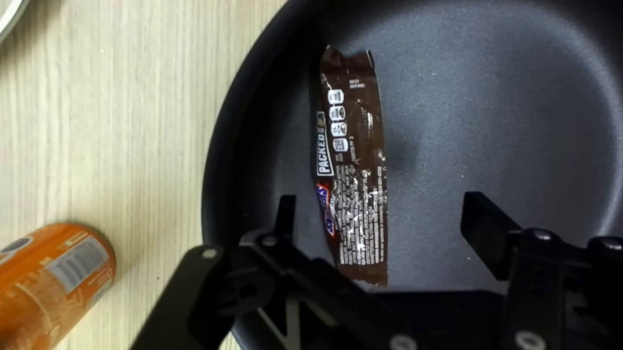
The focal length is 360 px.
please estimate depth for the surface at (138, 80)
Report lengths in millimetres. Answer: 203
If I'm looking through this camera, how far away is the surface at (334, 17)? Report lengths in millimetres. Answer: 180
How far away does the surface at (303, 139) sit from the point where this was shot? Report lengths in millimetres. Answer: 205
